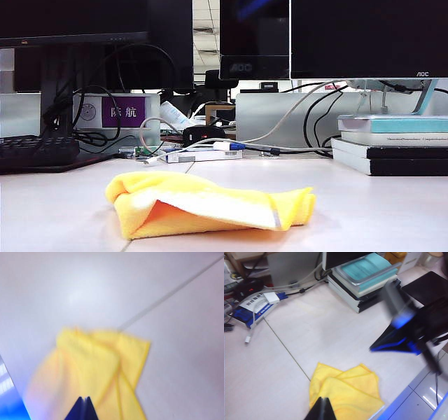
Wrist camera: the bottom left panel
Operator: Distance, please: fingertips to the rag near (99, 373). Roughly is fine.
Robot: 20 centimetres
